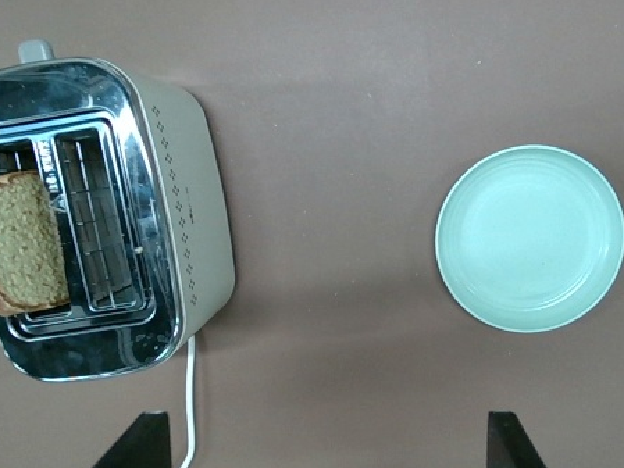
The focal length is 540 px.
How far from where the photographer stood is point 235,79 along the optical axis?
22.87 inches

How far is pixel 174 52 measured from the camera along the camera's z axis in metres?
0.585

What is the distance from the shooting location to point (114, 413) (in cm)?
65.1

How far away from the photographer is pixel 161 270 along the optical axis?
0.430 meters

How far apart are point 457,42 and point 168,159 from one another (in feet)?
1.043

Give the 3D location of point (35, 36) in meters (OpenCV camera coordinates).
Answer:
(-0.296, -0.213, 0.601)

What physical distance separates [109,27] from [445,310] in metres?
0.475

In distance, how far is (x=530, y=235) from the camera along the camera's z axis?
0.559 metres

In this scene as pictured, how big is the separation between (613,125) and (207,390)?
0.536 metres

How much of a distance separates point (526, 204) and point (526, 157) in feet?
0.166

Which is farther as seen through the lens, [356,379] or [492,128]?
[356,379]

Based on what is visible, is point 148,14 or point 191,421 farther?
point 191,421

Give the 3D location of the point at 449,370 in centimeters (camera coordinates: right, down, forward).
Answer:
(15.5, 15.3, 59.6)

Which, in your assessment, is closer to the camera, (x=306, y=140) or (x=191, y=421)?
(x=306, y=140)

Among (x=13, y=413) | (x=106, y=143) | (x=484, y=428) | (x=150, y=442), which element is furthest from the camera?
(x=13, y=413)

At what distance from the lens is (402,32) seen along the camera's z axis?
55.2cm

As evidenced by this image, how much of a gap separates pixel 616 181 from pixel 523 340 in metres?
0.201

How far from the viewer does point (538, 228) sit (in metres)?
0.557

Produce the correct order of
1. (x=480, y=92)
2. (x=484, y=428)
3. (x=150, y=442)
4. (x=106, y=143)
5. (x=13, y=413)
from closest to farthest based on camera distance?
1. (x=150, y=442)
2. (x=106, y=143)
3. (x=480, y=92)
4. (x=484, y=428)
5. (x=13, y=413)

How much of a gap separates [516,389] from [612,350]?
0.115 metres

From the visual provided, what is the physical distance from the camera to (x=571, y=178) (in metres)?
0.541

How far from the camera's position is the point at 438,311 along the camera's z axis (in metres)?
0.589

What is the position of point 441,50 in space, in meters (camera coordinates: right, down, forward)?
(0.136, -0.193, 0.550)
